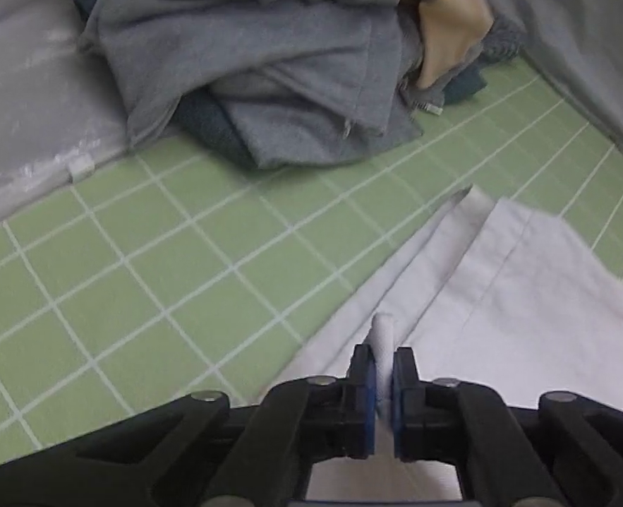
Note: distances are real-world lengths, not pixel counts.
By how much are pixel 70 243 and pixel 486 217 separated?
0.27 meters

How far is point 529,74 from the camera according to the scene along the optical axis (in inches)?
20.56

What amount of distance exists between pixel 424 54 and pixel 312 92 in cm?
12.2

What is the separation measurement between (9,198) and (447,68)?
349 mm

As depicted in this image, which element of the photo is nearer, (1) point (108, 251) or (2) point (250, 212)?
(1) point (108, 251)

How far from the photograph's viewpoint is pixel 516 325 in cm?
31.5

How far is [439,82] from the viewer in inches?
16.74

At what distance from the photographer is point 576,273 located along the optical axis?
0.36 m

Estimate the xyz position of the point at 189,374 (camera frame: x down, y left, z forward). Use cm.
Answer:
(5.8, 6.0, 24.8)

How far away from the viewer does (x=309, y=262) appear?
0.30 meters

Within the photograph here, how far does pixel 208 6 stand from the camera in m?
0.31

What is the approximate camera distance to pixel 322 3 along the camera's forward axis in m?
0.33

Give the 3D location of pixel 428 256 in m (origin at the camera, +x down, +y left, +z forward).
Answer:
(0.002, -0.074, 0.328)

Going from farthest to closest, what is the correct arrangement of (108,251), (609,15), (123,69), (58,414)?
(609,15) → (123,69) → (108,251) → (58,414)

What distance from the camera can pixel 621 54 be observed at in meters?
0.47

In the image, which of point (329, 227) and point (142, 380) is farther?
point (329, 227)

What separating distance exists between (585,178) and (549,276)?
0.495 feet

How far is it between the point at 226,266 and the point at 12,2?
288 mm

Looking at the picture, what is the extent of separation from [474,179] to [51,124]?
1.003 ft

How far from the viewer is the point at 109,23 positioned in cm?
30.6

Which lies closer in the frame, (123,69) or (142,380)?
(142,380)

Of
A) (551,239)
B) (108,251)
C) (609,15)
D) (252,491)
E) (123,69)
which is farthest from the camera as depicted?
(609,15)

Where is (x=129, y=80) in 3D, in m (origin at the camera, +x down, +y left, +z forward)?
(-0.106, 0.117, 0.306)
